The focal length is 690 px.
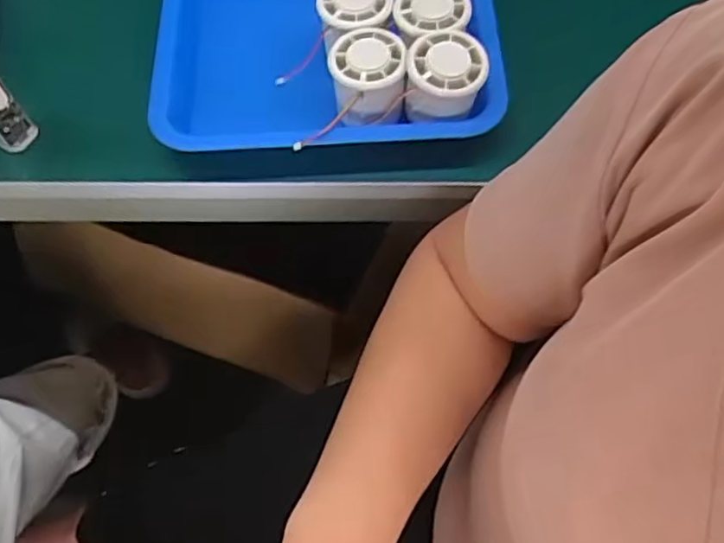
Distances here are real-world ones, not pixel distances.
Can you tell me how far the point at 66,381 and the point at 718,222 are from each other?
2.879 feet

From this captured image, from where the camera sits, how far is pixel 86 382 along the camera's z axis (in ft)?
3.111

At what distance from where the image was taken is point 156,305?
0.919 metres

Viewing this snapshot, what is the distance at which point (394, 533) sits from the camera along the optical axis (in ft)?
1.244

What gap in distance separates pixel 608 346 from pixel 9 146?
1.526 ft

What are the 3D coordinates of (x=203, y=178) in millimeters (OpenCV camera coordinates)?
(-118, -69, 515)

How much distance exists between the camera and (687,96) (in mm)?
263

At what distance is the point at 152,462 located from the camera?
91.6 cm

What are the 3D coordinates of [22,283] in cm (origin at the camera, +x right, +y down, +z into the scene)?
(-47.5, 1.6, 96.3)

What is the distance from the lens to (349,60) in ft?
1.598

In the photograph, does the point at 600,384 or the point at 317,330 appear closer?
the point at 600,384

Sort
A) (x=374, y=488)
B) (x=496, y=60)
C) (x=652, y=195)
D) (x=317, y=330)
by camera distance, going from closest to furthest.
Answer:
(x=652, y=195)
(x=374, y=488)
(x=496, y=60)
(x=317, y=330)

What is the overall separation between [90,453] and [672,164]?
3.009ft

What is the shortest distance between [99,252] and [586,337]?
0.712 meters

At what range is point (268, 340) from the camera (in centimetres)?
90.5

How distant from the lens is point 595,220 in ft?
0.999

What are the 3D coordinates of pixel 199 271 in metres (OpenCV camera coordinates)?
(-0.202, -0.001, 0.859)

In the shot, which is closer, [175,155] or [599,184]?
[599,184]

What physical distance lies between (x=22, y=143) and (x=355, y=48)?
0.886ft

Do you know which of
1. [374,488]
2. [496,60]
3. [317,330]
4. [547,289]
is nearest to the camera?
[547,289]

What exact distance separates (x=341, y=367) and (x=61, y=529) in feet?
1.610

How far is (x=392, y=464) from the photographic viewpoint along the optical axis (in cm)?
40.8

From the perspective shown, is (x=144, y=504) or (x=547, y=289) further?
(x=144, y=504)
